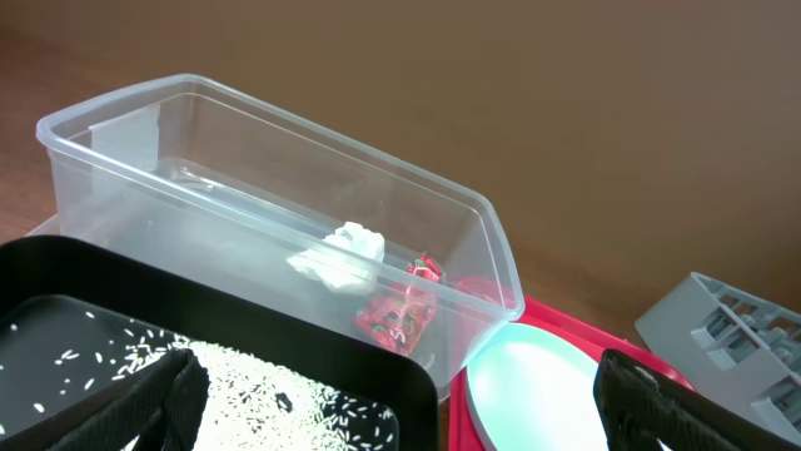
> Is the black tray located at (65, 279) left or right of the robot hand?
Left
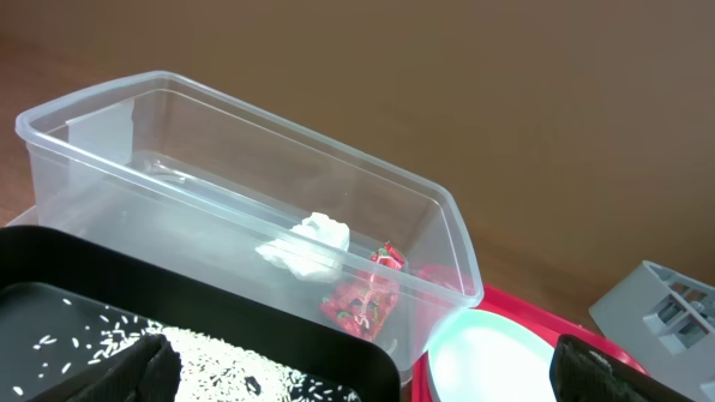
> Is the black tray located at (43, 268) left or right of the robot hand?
Left
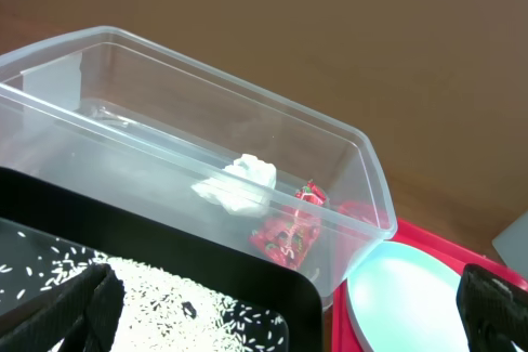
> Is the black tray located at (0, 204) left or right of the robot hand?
Left
